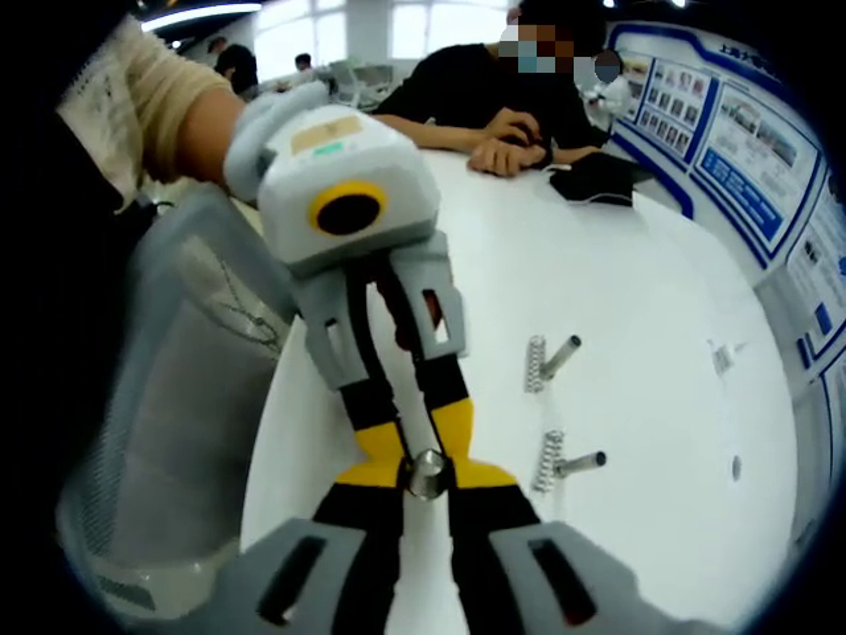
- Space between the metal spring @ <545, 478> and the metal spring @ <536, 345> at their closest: 36mm
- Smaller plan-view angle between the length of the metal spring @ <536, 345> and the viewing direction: 11°
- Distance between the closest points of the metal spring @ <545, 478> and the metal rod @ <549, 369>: 48mm
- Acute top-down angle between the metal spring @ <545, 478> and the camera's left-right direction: 69°
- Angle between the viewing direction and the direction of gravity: 35°
